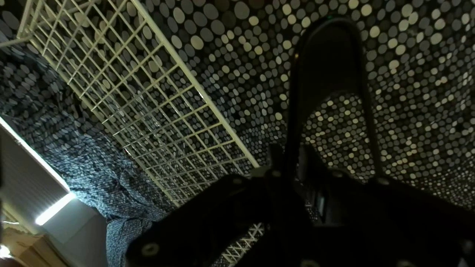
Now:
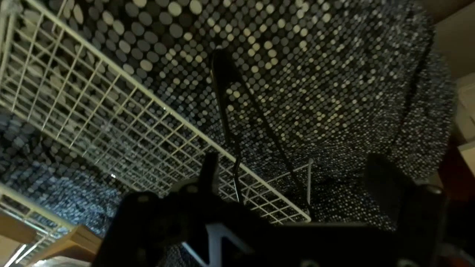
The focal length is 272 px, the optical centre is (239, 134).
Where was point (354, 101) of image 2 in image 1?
[436, 151]
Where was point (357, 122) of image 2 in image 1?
[430, 177]
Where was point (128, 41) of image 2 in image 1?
[184, 10]
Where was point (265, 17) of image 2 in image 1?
[357, 18]
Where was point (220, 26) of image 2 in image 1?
[296, 18]
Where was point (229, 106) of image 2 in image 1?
[277, 114]
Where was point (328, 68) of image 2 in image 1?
[416, 102]
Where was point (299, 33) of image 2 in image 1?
[394, 49]
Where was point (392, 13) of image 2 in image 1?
out of view
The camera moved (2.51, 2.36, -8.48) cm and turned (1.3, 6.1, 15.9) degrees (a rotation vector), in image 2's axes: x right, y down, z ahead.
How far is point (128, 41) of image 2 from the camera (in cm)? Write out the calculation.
Match in image 1: (184, 10)
Lens distortion: small
Corrected for the turn = (184, 10) rotated by (-1.3, -6.1, -15.9) degrees = (122, 37)
Parallax in x = 122 − 128 = -6 px, too small to triangulate
Depth by eye ≈ 48.5 cm
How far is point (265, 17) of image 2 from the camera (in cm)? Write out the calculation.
Match in image 1: (357, 18)
Lens distortion: small
Corrected for the turn = (357, 18) rotated by (-1.3, -6.1, -15.9) degrees = (290, 6)
Parallax in x = 290 − 265 = 25 px
Pixels from centre = 290 − 239 = 51 px
Depth = (focal length × move right − pixels from centre × move ahead) ÷ parallax = (272 × 2.51 − 51 × (-8.48)) ÷ 25 = (682.72 − (-432.48)) ÷ 25 = 1115.2 ÷ 25 = 44.6 cm
